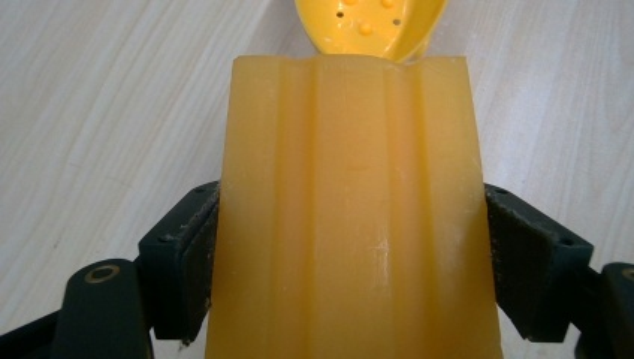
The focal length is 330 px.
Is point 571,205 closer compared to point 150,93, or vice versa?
point 571,205

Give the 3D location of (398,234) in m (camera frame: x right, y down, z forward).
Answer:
(0.019, 0.013, 0.078)

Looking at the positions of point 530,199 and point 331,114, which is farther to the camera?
point 530,199

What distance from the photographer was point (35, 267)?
186 mm

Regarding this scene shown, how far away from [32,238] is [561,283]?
251mm

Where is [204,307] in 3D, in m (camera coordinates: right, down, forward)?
(-0.027, 0.030, 0.076)

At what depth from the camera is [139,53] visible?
0.213 m

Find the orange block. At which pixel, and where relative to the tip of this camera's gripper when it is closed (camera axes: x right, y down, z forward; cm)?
(352,217), offset (-0.1, 0.2, -3.5)

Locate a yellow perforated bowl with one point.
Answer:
(370,24)

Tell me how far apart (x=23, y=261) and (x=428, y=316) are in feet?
0.746

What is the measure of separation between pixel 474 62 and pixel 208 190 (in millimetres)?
185

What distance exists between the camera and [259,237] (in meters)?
0.078

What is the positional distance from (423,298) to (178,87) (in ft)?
0.634

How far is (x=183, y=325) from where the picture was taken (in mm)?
68

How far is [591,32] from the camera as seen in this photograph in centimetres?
19.8

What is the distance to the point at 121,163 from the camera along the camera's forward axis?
19.7 cm

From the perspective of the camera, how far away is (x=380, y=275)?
75 millimetres

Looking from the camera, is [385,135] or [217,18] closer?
[385,135]

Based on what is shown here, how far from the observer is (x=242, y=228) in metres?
0.079
